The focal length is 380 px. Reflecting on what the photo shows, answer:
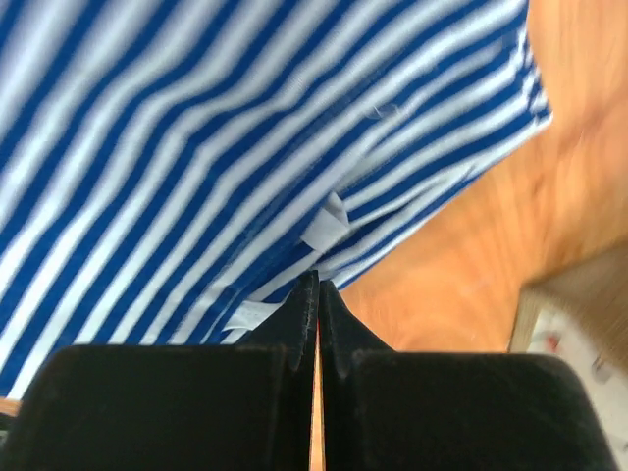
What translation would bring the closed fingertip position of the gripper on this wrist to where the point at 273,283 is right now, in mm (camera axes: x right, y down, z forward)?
(-18, -1, 6)

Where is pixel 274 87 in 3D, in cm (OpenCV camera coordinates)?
(-1.4, -4.6, 11.7)

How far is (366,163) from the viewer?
13.8 cm

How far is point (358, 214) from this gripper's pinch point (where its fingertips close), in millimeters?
32

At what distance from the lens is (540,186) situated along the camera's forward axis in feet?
0.614

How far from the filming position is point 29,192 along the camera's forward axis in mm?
113

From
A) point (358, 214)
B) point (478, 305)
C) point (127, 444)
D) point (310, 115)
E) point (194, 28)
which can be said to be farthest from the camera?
point (478, 305)

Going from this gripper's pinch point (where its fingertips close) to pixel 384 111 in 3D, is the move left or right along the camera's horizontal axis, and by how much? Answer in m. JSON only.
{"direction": "right", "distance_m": 0.022}

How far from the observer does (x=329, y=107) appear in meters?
0.125

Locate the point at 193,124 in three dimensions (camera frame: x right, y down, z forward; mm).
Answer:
(-39, -35, 118)

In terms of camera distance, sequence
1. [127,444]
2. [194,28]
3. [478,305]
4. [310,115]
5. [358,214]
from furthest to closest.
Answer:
[478,305] > [358,214] > [310,115] > [194,28] > [127,444]

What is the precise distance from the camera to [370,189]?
0.145 metres

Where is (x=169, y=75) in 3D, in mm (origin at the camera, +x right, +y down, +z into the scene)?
(-42, -46, 107)

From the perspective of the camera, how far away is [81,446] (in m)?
0.029

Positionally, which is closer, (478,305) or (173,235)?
(173,235)

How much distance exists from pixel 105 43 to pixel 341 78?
66 mm

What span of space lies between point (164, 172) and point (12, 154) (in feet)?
0.130

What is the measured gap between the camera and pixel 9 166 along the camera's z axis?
10.7cm

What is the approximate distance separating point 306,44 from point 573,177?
0.510 ft

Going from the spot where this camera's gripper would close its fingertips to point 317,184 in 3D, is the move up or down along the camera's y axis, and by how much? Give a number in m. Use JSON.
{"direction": "up", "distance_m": 0.038}

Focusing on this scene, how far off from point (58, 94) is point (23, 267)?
0.200 feet

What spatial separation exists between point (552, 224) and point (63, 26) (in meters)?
0.228

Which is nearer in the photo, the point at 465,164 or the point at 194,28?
the point at 194,28

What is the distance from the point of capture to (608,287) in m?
0.228

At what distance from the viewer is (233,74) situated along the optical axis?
11.1cm

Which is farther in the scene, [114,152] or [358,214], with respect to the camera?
[358,214]

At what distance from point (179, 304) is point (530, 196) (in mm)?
172
